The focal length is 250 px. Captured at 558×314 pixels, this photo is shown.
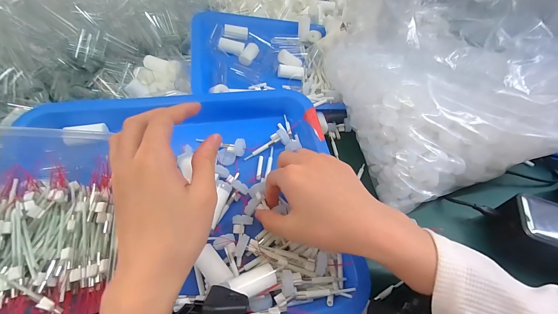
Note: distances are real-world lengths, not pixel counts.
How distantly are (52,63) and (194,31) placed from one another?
227 millimetres

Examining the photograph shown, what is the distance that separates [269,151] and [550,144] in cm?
31.0

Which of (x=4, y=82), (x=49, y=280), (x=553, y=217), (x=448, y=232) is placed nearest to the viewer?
(x=49, y=280)

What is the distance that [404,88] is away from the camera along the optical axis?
30.0 cm

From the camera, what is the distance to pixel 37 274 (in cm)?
18.3

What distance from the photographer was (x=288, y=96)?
336 mm

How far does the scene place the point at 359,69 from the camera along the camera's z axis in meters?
0.359

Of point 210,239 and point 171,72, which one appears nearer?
point 210,239

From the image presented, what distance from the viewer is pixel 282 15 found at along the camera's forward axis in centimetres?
50.7

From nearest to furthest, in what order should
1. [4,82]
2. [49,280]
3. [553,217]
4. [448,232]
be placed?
[49,280], [553,217], [448,232], [4,82]

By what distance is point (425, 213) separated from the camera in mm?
322

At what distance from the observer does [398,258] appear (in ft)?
0.571

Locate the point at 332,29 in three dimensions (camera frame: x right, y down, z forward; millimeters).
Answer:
(97, -232, 460)

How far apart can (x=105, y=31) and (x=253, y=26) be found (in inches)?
9.75

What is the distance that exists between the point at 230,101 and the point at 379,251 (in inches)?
9.60

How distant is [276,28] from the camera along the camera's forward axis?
46.5 cm

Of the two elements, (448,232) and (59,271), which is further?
(448,232)

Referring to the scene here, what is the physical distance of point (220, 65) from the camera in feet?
1.237

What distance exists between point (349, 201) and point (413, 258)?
0.055 m

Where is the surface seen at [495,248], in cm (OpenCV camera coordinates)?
(23.3, 9.8, 27.2)

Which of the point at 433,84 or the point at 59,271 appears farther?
the point at 433,84

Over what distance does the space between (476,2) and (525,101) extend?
17.1cm

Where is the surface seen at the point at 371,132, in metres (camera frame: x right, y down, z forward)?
(0.114, -0.031, 0.315)
